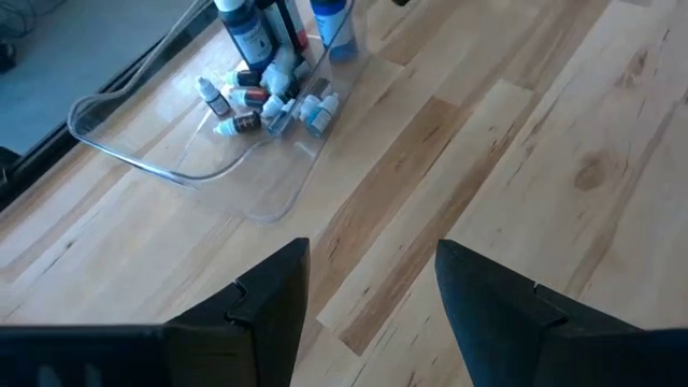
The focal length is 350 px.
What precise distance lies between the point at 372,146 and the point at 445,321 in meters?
0.167

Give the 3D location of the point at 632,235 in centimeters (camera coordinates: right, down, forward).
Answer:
(21.2, 2.9, 25.5)

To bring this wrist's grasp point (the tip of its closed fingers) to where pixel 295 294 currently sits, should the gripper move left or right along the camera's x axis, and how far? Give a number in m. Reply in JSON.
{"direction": "left", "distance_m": 0.023}

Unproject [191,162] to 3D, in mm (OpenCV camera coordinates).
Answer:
(-164, -36, 368)

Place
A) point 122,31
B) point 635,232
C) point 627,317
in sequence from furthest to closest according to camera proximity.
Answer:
point 122,31 > point 635,232 > point 627,317

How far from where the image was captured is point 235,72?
401 millimetres

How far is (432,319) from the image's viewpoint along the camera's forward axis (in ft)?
0.843

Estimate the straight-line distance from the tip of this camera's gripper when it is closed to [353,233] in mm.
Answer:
189

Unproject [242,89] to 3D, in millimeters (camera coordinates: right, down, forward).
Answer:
(-117, -120, 391)

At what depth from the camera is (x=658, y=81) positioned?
306 mm

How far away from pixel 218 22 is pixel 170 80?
0.353ft

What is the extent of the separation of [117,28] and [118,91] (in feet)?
6.863

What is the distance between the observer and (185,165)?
36.8 centimetres

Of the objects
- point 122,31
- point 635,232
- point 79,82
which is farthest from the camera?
point 122,31

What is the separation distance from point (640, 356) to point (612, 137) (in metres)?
0.321

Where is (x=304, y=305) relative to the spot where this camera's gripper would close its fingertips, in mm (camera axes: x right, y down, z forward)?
(-22, 12, -11)

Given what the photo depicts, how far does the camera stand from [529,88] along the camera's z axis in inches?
12.90

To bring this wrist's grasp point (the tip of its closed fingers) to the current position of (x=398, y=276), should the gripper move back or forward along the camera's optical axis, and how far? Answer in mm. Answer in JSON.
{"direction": "forward", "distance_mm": 166}

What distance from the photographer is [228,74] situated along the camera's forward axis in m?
0.415

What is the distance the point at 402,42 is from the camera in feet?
1.263

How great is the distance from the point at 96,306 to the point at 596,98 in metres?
0.490

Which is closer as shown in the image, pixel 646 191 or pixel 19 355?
pixel 19 355

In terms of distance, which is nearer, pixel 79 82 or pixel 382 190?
pixel 382 190

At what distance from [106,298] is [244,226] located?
14.1 centimetres

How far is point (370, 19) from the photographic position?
0.412 metres

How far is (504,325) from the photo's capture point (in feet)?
0.229

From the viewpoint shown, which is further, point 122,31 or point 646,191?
point 122,31
